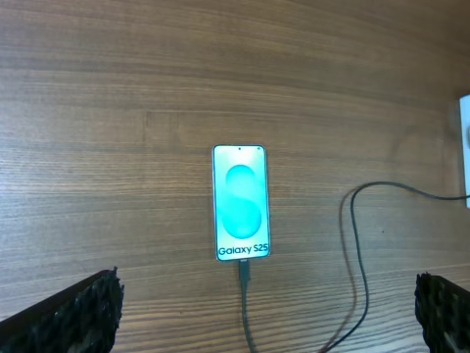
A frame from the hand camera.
longest extent of the phone at (240, 163): 144 mm
estimated width of the phone at (240, 163): 70 mm
sensor-to-phone at (240, 163) distance: 413 mm
